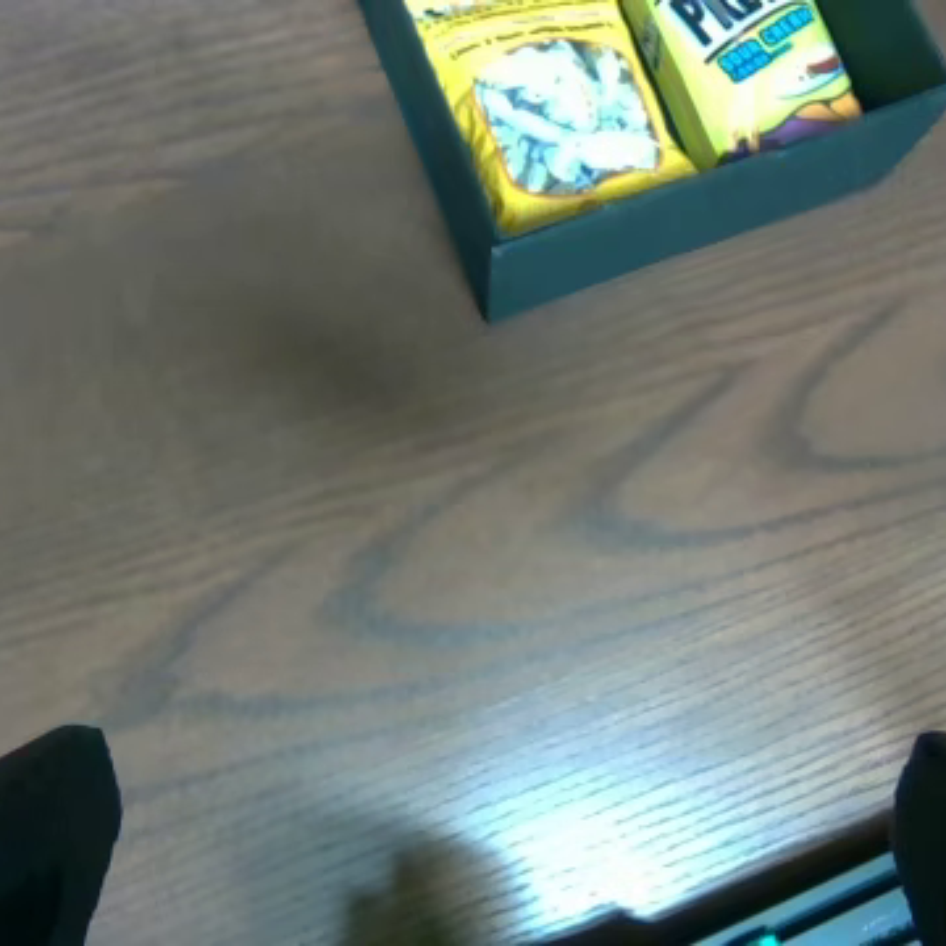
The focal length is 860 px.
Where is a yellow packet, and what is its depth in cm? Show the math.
Pixel: (534, 56)
Edges: (457, 125), (634, 51)
Size in pixels = sqrt((634 - 457)^2 + (125 - 51)^2) = 192 px
Real size ≈ 8.8 cm
Depth = focal length * real size / size in pixels = 860 * 8.8 / 192 = 39.4 cm
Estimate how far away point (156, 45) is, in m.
0.411
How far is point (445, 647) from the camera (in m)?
0.362
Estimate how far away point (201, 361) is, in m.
0.383
